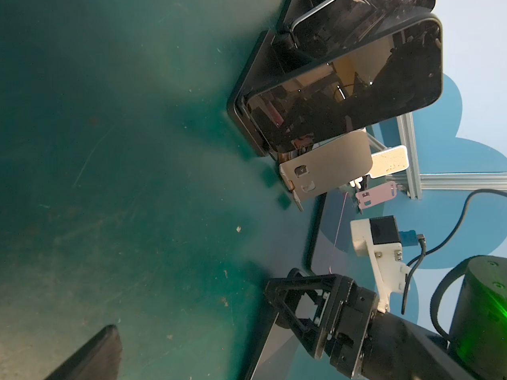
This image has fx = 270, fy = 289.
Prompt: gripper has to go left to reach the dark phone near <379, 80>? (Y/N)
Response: N

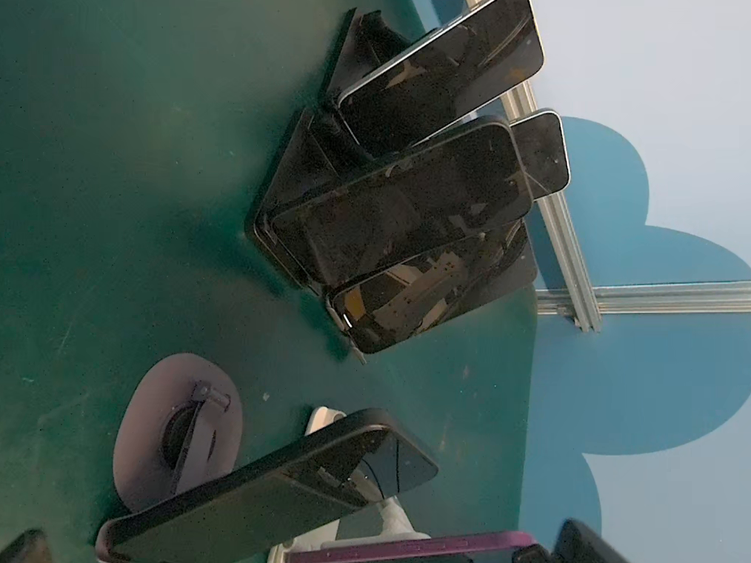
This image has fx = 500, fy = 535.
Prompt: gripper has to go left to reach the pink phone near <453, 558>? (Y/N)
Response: N

